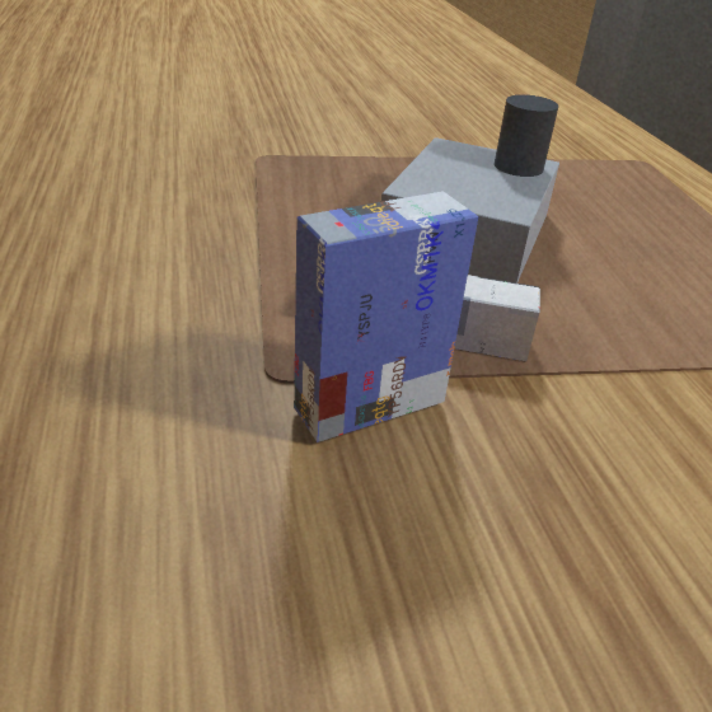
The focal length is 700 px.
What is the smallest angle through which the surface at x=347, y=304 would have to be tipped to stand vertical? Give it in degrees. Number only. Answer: 0
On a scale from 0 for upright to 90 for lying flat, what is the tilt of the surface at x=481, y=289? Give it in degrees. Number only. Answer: 90
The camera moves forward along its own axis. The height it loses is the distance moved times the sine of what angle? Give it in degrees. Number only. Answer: 37
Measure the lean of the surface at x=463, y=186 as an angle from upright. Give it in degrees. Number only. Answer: 90
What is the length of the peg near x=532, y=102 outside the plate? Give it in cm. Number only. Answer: 3.9
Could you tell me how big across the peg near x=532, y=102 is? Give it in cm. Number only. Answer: 3.0
